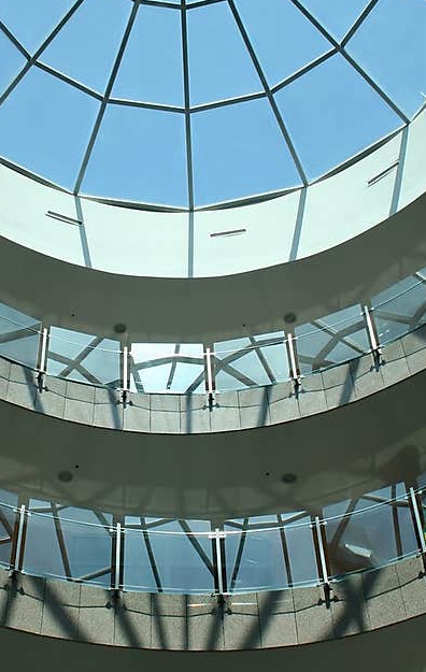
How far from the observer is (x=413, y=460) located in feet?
70.9

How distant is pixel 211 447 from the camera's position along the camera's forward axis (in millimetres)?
21168

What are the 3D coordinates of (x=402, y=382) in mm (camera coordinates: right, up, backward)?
(3450, -840, -20632)

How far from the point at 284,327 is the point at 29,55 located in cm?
837

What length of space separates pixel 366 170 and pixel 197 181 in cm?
409

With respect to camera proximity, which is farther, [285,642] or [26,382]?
[26,382]

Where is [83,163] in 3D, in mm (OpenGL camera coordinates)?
(-3105, 4122, -26737)

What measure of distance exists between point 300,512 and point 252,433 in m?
2.07

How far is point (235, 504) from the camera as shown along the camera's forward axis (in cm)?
2190

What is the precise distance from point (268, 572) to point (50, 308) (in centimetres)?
896

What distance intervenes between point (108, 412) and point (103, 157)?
25.2ft

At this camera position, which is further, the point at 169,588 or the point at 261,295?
the point at 261,295

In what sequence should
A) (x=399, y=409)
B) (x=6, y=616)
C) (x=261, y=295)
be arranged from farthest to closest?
1. (x=261, y=295)
2. (x=399, y=409)
3. (x=6, y=616)

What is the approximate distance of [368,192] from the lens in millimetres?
25233

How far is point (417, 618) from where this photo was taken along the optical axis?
1726cm

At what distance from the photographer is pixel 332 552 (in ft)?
61.2

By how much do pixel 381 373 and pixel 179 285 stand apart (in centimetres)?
562

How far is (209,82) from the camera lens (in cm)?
2582

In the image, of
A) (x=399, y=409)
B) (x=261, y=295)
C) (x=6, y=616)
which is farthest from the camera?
(x=261, y=295)

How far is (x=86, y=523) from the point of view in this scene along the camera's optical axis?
18.7m

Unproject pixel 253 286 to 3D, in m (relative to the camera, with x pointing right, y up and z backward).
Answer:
(0.88, 1.09, -24.79)

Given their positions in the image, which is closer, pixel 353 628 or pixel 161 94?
pixel 353 628

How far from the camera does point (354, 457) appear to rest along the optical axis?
2149cm
